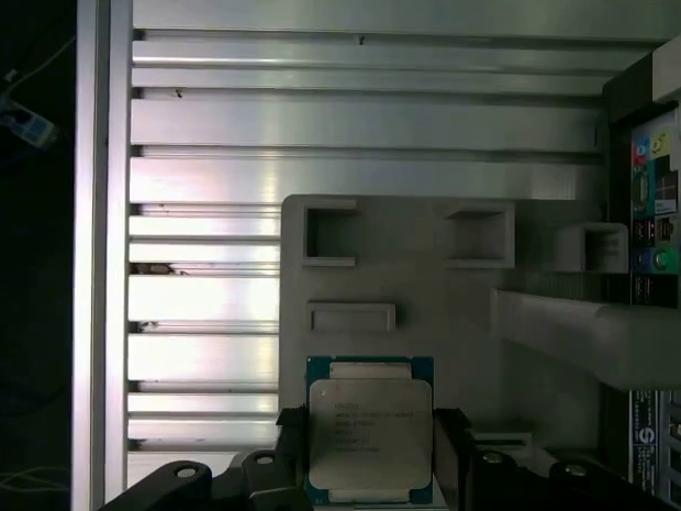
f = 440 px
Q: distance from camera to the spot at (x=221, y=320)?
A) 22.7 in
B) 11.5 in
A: B
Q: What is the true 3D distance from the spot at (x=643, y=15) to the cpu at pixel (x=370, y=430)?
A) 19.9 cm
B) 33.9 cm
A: B
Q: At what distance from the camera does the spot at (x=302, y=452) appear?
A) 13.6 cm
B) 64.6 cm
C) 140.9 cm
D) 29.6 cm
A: A
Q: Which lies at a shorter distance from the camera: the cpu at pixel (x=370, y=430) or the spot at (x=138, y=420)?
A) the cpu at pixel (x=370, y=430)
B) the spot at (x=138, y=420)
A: A
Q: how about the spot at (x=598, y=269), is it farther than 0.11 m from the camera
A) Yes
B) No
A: A
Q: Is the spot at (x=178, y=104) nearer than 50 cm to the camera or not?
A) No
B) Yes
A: B
